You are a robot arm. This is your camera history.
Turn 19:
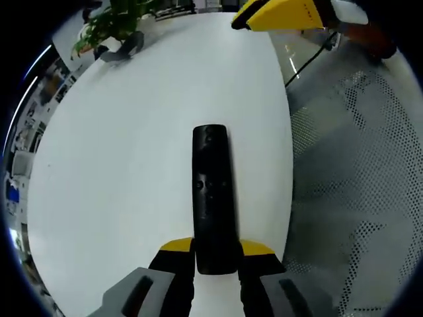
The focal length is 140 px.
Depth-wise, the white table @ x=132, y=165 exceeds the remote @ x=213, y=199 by 4.5 centimeters.
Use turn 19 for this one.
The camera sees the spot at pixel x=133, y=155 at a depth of 16.0 centimeters.
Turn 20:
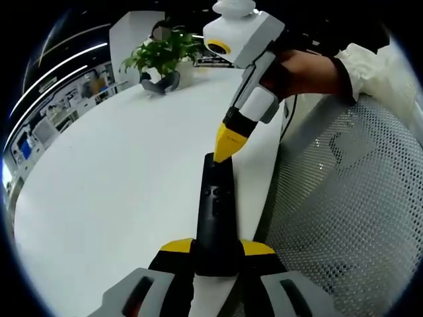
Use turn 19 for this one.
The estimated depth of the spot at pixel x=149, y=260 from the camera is 11.9 centimeters.
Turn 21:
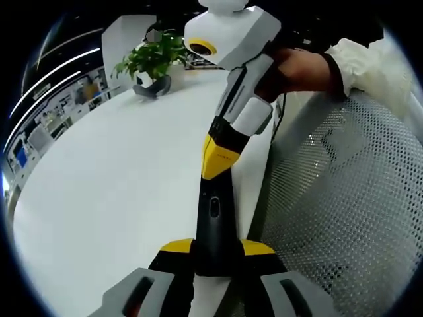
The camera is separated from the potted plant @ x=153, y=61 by 41.9 centimeters.
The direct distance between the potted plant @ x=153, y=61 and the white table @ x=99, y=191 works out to 57.6 centimeters.
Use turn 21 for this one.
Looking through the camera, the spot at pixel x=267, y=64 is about 8.2 centimeters away.
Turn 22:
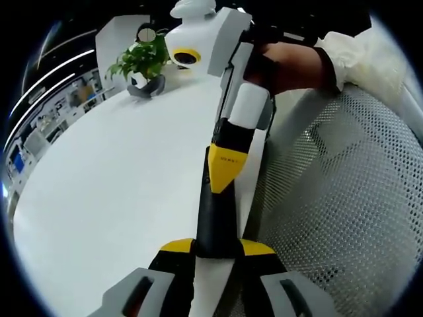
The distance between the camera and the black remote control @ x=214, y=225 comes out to 11.6 centimeters.
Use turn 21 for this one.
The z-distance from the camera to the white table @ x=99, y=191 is 16.4 centimeters.
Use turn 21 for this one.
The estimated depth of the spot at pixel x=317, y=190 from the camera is 11.5 centimeters.
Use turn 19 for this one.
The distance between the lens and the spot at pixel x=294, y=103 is 17.4 centimeters.
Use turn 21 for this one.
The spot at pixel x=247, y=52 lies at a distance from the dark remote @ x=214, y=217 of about 16.1 centimeters.
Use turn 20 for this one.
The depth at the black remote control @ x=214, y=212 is 12.3 centimeters.
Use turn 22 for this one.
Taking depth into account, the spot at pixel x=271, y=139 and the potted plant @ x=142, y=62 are 61.5 centimeters apart.
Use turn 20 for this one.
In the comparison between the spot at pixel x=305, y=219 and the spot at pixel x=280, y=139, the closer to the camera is the spot at pixel x=305, y=219.
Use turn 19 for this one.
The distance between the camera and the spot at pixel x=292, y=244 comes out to 12.1 centimeters.
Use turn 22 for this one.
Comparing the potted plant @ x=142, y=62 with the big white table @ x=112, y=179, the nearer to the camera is the big white table.
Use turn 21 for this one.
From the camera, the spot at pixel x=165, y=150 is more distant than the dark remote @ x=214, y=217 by 9.7 centimeters.
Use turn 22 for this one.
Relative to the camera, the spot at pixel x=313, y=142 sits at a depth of 13.7 centimeters.
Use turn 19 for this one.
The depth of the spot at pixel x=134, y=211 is 13.7 centimeters.
